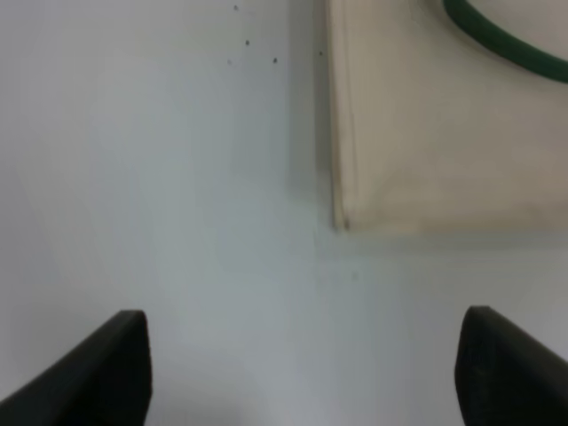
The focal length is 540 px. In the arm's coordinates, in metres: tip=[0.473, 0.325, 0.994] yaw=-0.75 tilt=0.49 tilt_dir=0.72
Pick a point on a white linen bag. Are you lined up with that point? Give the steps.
White linen bag: pixel (444, 132)
Going straight down, the gripper lands at: (273, 289)
Offset right in the image: about 0.118 m
Offset up in the image: about 0.109 m
Image right, in the arm's axes = (cos(yaw), sin(yaw)) = (cos(-0.75), sin(-0.75)) = (0.732, -0.682)
Image up, in the arm's axes = (-sin(yaw), cos(yaw)) = (0.682, 0.732)
Move = offset right * image right + offset up * image up = 0.118 * (0.732, -0.682) + 0.109 * (0.682, 0.732) = (0.161, -0.001) m
Goal = tip + move = (0.473, 0.325) + (0.161, -0.001) = (0.634, 0.324) m
Distance to move = sqrt(0.161^2 + (-0.001)^2) = 0.161 m
Lined up (within 0.02 m)? 0.161 >= 0.02, so no
